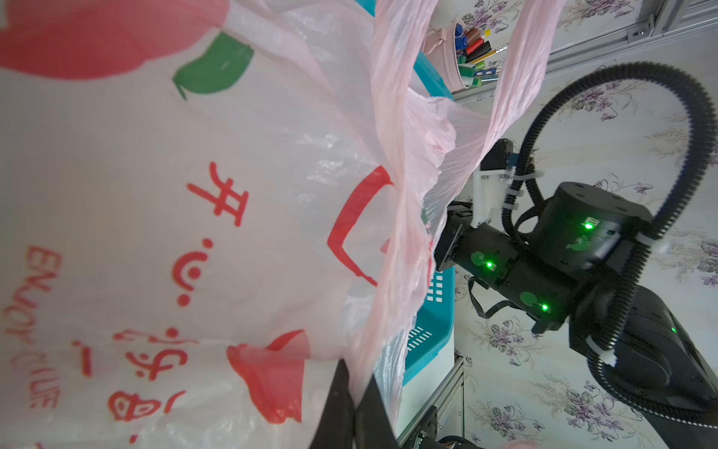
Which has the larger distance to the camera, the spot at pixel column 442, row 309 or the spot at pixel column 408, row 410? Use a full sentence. Comparing the spot at pixel column 442, row 309 with the spot at pixel column 408, row 410, the object at greater depth is the spot at pixel column 408, row 410.
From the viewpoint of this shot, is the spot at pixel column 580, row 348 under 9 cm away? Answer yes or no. No.
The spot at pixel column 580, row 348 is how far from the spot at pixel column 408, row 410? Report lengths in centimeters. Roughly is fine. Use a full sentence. The distance from the spot at pixel column 408, row 410 to the spot at pixel column 580, row 348 is 39 cm.
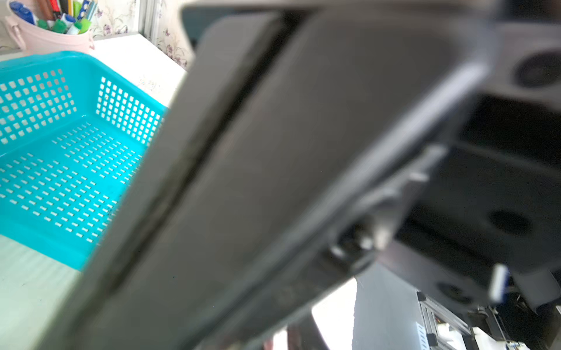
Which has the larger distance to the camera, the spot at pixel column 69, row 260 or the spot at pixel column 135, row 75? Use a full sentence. Comparing the spot at pixel column 69, row 260 with the spot at pixel column 135, row 75, the object at greater depth is the spot at pixel column 135, row 75.
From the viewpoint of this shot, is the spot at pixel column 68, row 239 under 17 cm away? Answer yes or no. No.
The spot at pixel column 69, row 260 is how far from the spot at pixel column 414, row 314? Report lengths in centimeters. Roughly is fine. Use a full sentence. The distance from the spot at pixel column 414, row 314 to the spot at pixel column 69, row 260 is 86 cm.
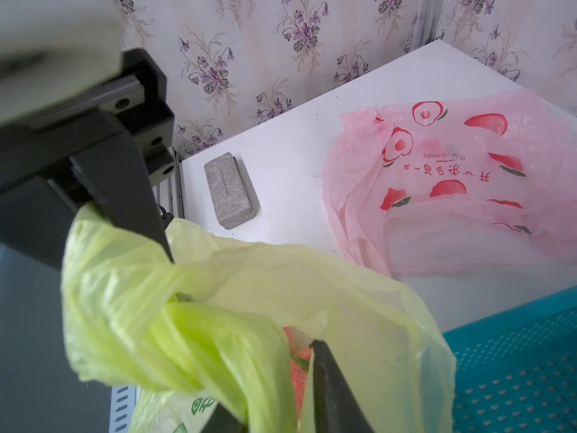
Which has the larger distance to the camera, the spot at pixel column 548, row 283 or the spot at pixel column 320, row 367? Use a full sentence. Comparing the spot at pixel column 548, row 283 with the spot at pixel column 320, row 367, the object at greater depth is the spot at pixel column 548, row 283.
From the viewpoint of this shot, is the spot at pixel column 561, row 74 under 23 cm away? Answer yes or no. No.
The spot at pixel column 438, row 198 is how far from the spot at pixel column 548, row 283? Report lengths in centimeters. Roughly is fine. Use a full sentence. The distance from the spot at pixel column 548, row 283 to the spot at pixel column 438, row 198 is 16 cm.
